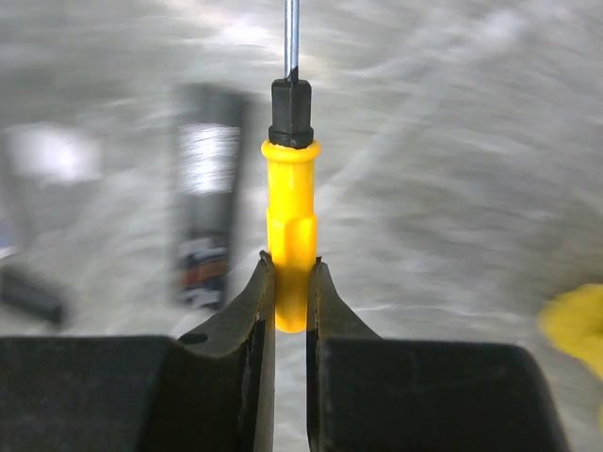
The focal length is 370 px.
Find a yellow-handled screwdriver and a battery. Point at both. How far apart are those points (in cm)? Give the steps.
Yellow-handled screwdriver: pixel (289, 150), depth ≈ 11.3 cm
Battery: pixel (210, 121), depth ≈ 23.8 cm
Offset in the image plane ≈ 7.2 cm
Depth offset = 23.8 - 11.3 = 12.5 cm
Total distance = sqrt(offset in the image plane^2 + depth offset^2) = sqrt(7.2^2 + 12.5^2) = 14.4 cm
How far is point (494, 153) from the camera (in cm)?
20.9
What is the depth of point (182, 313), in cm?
27.9
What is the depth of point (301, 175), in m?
0.117
